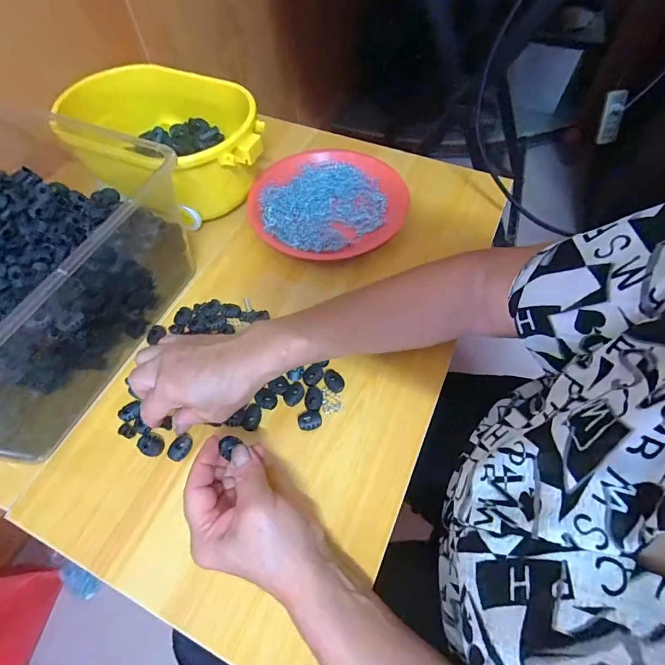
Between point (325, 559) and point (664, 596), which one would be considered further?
point (325, 559)

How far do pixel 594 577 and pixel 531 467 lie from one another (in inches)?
2.49

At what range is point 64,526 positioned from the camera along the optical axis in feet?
1.040

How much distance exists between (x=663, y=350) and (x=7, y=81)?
29.05 inches

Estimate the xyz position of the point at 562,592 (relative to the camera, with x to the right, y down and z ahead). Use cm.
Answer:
(12.0, 13.6, 20.2)

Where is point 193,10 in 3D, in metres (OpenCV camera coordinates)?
(-0.334, -0.774, 0.930)

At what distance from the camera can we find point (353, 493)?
12.81 inches

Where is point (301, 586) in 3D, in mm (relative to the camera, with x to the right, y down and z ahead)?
(-20, 161, 245)

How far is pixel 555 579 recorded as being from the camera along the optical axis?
0.682 feet

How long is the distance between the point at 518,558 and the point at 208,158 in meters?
0.438

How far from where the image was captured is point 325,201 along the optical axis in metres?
0.492

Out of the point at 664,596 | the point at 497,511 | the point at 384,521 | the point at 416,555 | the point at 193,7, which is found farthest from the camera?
the point at 193,7

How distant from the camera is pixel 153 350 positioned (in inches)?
13.14

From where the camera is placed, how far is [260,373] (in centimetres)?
30.5

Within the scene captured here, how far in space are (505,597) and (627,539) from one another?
0.240 feet

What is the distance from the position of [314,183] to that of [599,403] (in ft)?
1.335

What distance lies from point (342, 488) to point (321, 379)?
0.102 m

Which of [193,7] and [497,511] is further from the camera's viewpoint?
[193,7]

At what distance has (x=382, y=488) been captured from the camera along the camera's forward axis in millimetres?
326

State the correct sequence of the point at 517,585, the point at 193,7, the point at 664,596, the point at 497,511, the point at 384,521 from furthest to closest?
1. the point at 193,7
2. the point at 384,521
3. the point at 497,511
4. the point at 517,585
5. the point at 664,596

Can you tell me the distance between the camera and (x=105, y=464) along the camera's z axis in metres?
0.341

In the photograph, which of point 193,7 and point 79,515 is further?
point 193,7

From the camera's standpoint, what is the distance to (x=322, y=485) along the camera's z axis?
331mm
